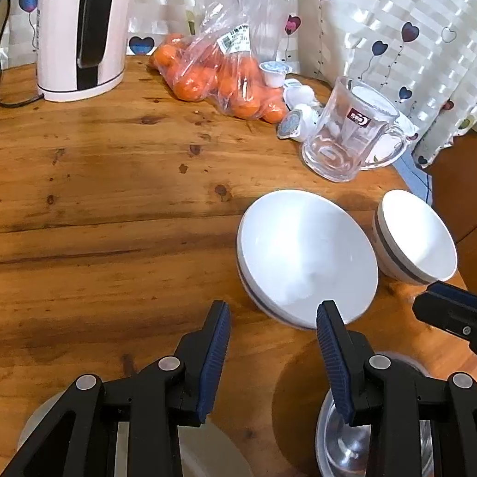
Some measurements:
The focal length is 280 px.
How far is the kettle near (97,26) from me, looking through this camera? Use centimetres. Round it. About 19 centimetres
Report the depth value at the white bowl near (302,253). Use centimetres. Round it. About 22 centimetres
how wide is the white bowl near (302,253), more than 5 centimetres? Yep
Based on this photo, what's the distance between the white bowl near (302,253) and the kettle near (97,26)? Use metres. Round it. About 0.30 metres
